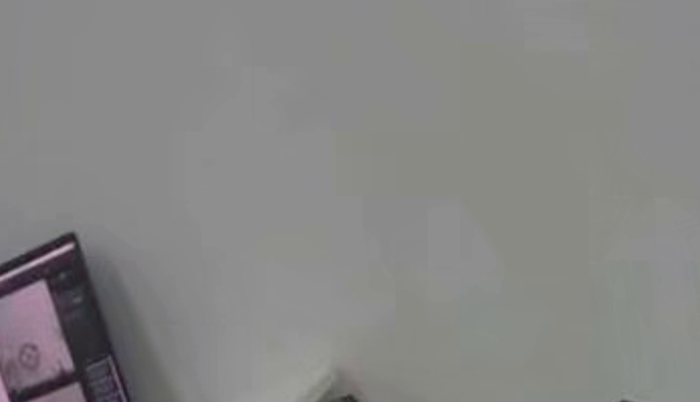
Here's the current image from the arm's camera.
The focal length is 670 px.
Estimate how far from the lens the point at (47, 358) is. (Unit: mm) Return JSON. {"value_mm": 861}
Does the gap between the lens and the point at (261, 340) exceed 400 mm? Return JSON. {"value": true}
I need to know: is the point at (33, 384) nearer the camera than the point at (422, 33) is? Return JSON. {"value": false}
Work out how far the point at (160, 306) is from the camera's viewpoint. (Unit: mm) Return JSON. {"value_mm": 836}
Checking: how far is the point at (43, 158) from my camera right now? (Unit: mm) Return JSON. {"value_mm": 870}
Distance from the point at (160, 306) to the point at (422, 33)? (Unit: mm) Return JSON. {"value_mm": 447}
